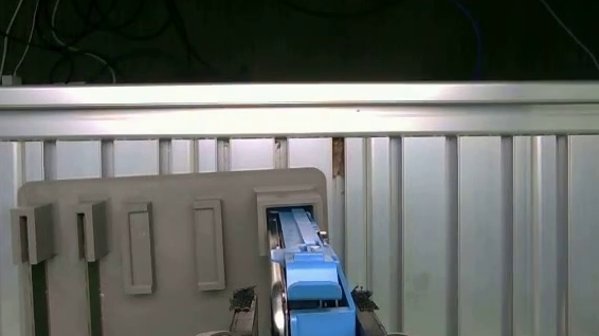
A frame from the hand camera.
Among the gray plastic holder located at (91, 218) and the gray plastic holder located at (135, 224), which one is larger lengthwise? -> gray plastic holder located at (135, 224)
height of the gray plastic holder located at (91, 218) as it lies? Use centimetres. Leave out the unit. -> 3.0
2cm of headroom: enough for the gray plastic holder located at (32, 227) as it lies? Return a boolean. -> false
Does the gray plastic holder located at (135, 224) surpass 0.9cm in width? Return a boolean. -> true
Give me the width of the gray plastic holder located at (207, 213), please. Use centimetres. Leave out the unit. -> 1.8
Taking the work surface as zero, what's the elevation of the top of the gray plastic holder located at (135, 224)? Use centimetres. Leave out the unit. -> 1.8
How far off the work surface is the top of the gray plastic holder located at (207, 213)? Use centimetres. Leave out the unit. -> 1.8
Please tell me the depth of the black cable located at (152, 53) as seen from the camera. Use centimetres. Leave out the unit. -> 111.3
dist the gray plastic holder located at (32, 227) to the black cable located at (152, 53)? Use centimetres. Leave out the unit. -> 92.0
